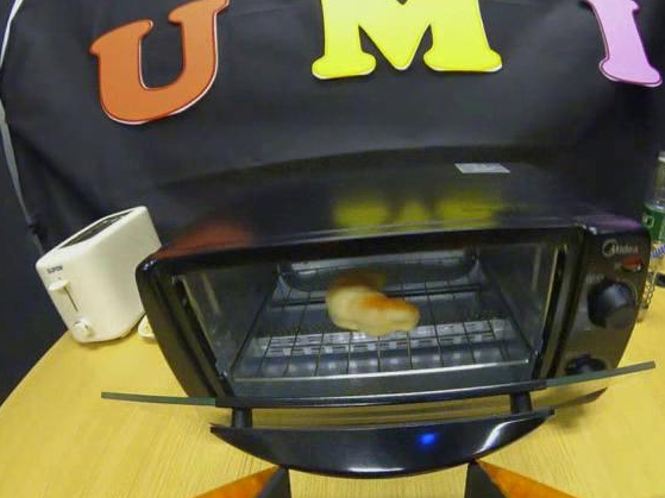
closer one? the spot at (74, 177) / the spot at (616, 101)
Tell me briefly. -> the spot at (616, 101)
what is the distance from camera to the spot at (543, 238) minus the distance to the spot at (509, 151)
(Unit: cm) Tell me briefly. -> About -40.7 centimeters.
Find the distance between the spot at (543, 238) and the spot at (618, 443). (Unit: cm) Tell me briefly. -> Estimated: 20.1 centimeters.
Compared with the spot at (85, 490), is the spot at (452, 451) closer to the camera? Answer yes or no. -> yes
